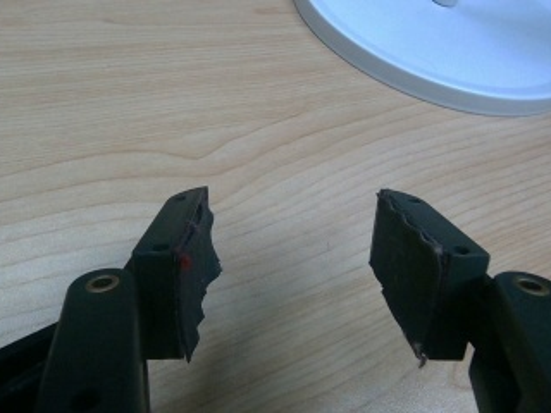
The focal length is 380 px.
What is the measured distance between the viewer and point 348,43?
0.215 metres

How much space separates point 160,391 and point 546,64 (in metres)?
0.279

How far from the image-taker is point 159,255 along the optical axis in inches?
2.81

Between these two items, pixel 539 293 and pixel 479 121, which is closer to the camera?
pixel 539 293

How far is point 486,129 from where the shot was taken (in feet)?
0.687

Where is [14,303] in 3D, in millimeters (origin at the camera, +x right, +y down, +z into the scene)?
(-85, 32, 117)

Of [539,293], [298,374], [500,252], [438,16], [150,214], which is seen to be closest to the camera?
[539,293]

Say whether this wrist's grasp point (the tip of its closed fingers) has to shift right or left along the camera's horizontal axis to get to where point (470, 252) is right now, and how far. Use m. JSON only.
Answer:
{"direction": "right", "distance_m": 0.033}

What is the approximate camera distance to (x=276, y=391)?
0.117 m

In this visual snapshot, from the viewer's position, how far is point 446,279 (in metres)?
0.075

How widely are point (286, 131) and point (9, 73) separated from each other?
135 mm

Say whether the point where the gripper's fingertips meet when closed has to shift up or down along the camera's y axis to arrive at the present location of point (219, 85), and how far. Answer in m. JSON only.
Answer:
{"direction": "up", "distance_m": 0.065}

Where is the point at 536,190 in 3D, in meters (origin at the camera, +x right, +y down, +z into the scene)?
(0.129, -0.008, 0.189)

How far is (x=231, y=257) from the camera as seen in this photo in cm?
14.0

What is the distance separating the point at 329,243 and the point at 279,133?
61 mm

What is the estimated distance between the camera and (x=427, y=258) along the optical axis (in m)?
0.079

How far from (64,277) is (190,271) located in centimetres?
7.2

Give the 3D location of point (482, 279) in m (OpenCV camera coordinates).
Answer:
(0.041, 0.014, 0.075)

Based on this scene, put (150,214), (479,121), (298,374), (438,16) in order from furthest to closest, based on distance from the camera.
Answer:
(438,16), (479,121), (150,214), (298,374)

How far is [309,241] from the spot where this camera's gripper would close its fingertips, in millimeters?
41

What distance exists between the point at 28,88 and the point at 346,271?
6.49 inches

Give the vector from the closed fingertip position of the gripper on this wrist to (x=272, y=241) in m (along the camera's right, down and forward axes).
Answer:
(-0.006, 0.012, 0.035)

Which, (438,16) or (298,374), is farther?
(438,16)

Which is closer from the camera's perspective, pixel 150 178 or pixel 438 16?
pixel 150 178

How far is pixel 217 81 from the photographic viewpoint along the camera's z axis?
0.192m

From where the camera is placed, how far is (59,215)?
5.37 inches
